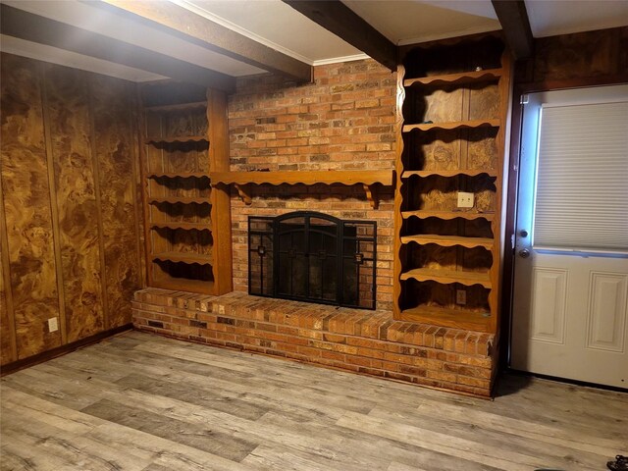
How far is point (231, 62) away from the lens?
343 centimetres

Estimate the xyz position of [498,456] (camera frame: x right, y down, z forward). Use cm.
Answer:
(94, 113, 219)

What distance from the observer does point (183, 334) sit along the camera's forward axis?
3900 millimetres

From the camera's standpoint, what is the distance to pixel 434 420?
2.53 meters

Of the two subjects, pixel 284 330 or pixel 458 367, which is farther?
pixel 284 330

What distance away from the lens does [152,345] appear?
3.78 metres

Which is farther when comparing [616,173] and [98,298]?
[98,298]

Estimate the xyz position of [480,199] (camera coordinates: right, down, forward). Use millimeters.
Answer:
(1185, -255, 3061)

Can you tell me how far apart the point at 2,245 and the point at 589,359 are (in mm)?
4227

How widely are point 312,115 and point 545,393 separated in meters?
2.65

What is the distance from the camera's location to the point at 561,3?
2314 millimetres

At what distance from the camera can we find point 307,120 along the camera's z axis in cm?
356

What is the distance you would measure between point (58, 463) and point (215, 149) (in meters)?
2.56

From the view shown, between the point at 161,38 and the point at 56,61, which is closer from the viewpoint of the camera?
the point at 161,38

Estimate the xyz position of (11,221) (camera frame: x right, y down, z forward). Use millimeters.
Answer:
(-2248, -106, 3189)

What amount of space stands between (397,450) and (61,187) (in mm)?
3213

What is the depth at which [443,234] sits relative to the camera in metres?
3.22

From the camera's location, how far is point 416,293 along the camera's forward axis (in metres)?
3.38

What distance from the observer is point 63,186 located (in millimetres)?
3553

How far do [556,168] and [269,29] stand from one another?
212 centimetres

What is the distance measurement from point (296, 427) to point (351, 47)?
2.56m
